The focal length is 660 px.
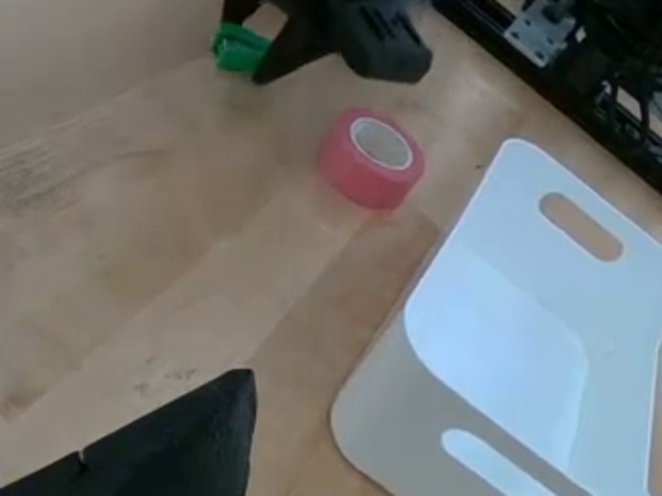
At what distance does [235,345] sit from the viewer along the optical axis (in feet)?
0.95

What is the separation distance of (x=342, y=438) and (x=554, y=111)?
448mm

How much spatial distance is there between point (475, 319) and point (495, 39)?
1.175 ft

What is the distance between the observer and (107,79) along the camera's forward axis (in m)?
0.36

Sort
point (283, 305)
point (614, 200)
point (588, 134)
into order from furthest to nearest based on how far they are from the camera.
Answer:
point (588, 134) > point (614, 200) > point (283, 305)

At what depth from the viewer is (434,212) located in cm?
42.1

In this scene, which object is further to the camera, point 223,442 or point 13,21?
point 13,21

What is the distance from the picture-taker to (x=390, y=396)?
0.782 ft

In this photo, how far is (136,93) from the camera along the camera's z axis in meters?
0.36

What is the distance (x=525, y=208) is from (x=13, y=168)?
0.857ft

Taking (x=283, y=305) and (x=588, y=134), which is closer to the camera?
(x=283, y=305)

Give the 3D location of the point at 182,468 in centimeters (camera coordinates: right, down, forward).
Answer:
(-1.8, 2.7, 8.2)

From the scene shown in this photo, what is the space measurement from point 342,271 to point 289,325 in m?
0.05

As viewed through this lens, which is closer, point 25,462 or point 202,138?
point 25,462

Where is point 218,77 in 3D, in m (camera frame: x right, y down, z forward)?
(-0.065, -0.102, 0.406)

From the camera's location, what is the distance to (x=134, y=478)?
7.2 cm

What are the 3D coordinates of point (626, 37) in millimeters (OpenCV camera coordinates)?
(273, -195, 583)

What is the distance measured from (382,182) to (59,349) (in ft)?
0.65

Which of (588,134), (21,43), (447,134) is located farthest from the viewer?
(588,134)

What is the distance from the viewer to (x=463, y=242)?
0.40m

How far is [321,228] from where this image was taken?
36.2 cm

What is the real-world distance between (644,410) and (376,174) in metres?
0.19

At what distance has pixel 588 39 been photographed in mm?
601
